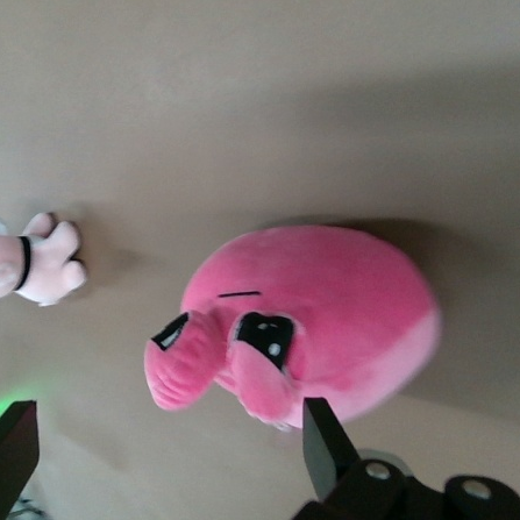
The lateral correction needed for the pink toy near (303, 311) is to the right.
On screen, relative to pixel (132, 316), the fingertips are lower.
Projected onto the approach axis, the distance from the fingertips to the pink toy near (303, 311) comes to 4.0 in.
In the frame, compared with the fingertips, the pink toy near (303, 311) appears higher.
